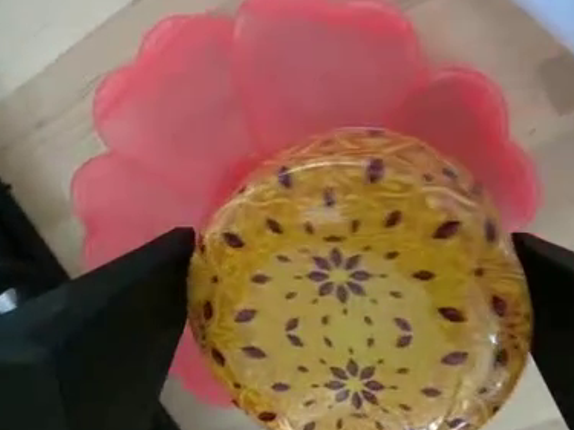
1. How does the arm need to move the fingertips, in the gripper frame, to reach the pink dish at (x=271, y=72)? (Unit: mm) Answer in JSON. Use signs: + is right and down and forward.
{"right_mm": -20, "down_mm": -35, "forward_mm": 36}
2. how far r the fingers from the yellow disc at (x=358, y=279)
(Unit: mm) Answer in JSON.
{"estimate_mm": 28}
